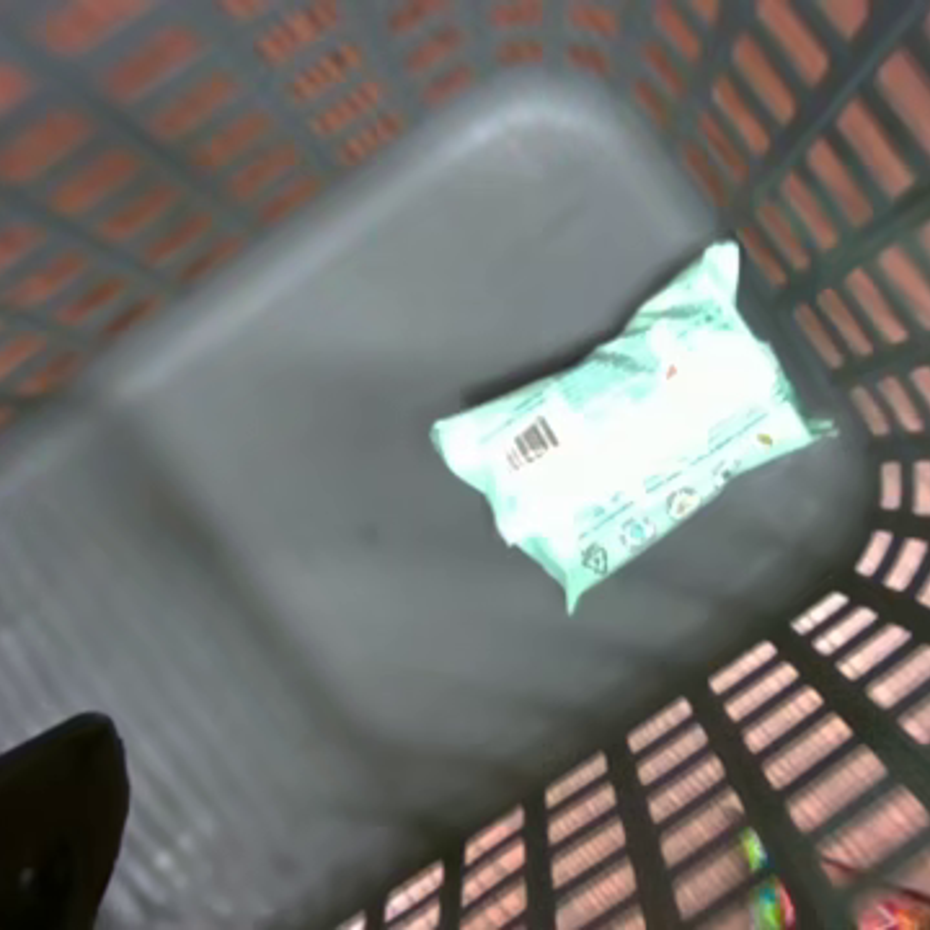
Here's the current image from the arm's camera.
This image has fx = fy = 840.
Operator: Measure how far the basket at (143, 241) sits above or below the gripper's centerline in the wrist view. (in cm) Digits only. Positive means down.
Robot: -1.6
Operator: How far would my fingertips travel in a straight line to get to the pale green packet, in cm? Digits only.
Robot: 23.4
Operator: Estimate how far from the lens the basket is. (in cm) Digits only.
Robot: 28.9
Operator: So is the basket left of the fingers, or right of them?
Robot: left
